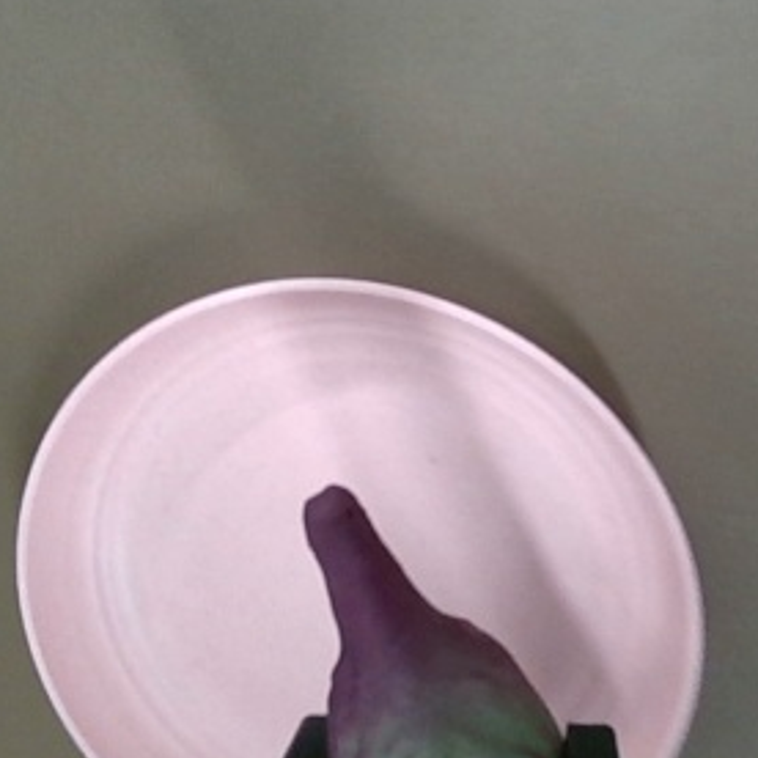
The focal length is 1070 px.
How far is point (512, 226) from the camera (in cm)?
28.9
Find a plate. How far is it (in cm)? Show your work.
Location: (179, 630)
Edge pixels: (17, 564), (683, 530)
Apparent size = sqrt((683 - 17)^2 + (564 - 530)^2) = 667 px
Real size: about 18.9 cm
Depth = focal length * real size / apparent size = 1070 * 18.9 / 667 = 30.3 cm
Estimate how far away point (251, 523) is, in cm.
31.5
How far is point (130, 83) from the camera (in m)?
0.290
